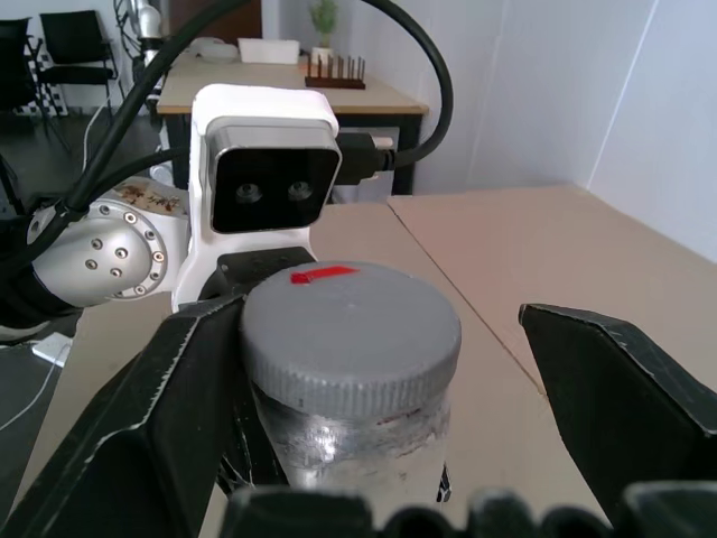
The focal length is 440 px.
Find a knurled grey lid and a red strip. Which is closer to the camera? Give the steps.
Knurled grey lid: at (347, 339), depth ≈ 8.6 cm
Red strip: at (312, 275), depth ≈ 10.7 cm
Depths: 8.6 < 10.7
Closer: knurled grey lid
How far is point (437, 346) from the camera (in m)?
0.09
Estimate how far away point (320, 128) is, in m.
0.14
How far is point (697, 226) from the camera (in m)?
0.63
